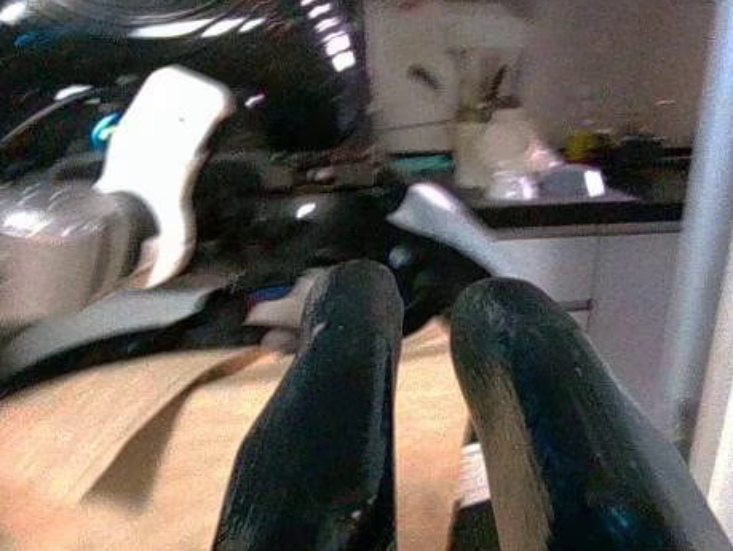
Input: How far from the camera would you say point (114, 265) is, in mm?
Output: About 308 mm.
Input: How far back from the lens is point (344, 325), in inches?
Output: About 3.2 in.
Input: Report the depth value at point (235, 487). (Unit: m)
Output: About 0.064 m.
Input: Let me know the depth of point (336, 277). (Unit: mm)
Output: About 101 mm.
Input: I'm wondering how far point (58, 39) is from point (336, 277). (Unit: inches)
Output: About 23.2 in.
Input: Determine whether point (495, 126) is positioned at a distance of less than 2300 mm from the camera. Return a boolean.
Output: True
